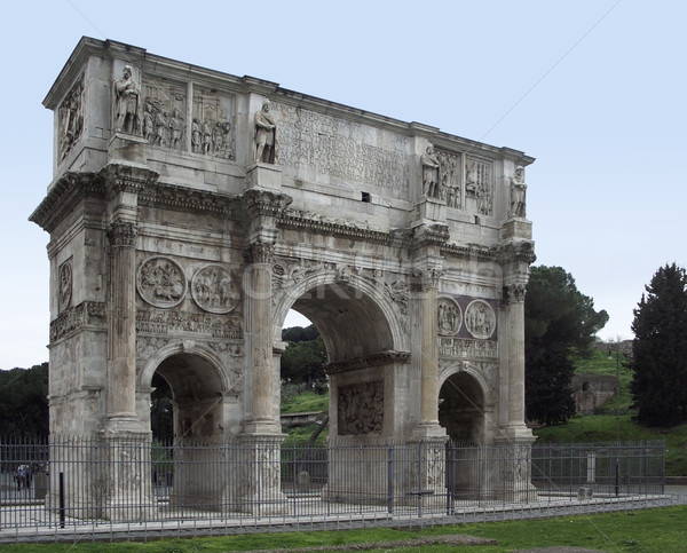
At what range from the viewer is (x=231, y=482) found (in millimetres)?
21219

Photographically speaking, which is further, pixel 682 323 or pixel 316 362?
pixel 316 362

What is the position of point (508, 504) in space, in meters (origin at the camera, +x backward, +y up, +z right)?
(-23.98, -6.10, 4.43)

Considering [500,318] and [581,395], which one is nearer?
[500,318]

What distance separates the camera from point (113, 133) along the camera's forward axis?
20469mm

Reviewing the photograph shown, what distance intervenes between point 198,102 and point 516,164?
11042 mm

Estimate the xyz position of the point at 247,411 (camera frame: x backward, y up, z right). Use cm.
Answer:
(-2175, -328, -232)

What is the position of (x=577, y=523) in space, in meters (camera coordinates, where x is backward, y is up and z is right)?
(-19.75, -5.46, 5.17)

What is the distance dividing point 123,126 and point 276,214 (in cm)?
422

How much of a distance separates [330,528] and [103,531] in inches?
180

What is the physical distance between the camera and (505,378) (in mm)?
26922

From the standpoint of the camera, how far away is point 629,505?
2373 centimetres

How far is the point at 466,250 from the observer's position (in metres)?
26.5

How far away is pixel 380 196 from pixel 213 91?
5573mm

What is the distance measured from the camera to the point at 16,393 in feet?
163

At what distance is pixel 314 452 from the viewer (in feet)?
77.0

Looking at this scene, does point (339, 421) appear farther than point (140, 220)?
Yes

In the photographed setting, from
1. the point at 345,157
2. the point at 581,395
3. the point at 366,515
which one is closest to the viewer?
the point at 366,515

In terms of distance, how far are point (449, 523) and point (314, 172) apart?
9.90 m

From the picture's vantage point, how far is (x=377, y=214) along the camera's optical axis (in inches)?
982

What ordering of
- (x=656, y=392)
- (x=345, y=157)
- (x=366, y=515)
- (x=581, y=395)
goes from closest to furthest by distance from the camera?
(x=366, y=515) < (x=345, y=157) < (x=656, y=392) < (x=581, y=395)

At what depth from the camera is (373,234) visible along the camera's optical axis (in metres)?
24.4

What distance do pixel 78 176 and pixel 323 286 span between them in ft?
23.6
